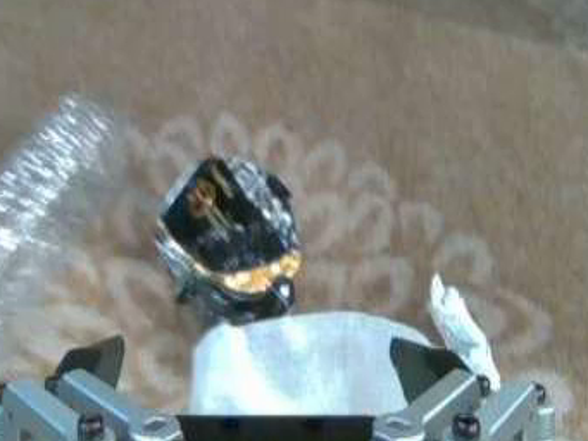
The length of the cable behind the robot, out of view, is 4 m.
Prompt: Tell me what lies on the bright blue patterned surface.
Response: The surface is brown, not blue; crumpled litter-like items lie on it.

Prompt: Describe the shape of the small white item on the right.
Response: It is thin and elongated, like a twisted strip with a narrow upper end.

Prompt: Say the depth of the wrapper at (228, 236). Report lengths in cm.
Response: Maybe 35.6 cm.

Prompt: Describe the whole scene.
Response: A two-fingered gripper reaches in from the bottom edge over a brown surface with a pale looped pattern. In front of it are a crumpled black and gold shiny item, a white item between the fingers and a small twisted white piece on the right. A clear, shiny, ridged item lies at the left edge.

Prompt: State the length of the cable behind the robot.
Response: The cable behind the robot is 4 m long.

Prompt: Guess how far the point at (544, 242) is from the lens. Report lengths in cm.
Response: Close to 46.5 cm.

Prompt: Depth comparison between the point at (149, 381) and the point at (380, 250): which is farther?
Response: The point at (380, 250) is the farther one.

